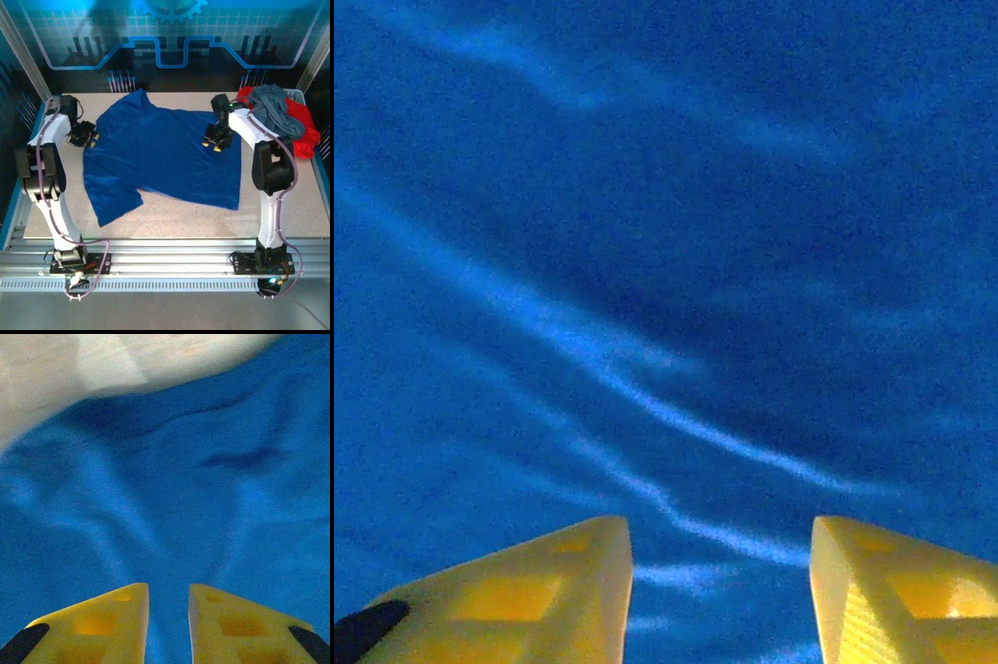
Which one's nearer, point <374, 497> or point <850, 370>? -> point <850, 370>
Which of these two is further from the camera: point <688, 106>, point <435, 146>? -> point <435, 146>
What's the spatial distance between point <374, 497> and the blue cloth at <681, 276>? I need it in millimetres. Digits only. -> 139
